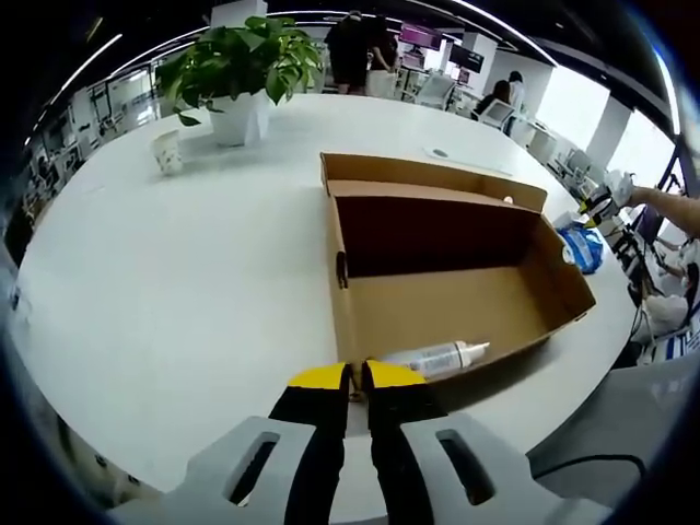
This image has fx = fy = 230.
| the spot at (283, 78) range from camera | 12.4 inches. |
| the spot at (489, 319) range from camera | 9.2 inches. |
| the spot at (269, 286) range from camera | 9.2 inches. |
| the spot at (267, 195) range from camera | 12.8 inches. |
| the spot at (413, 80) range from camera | 97.9 inches. |
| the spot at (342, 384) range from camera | 3.4 inches. |
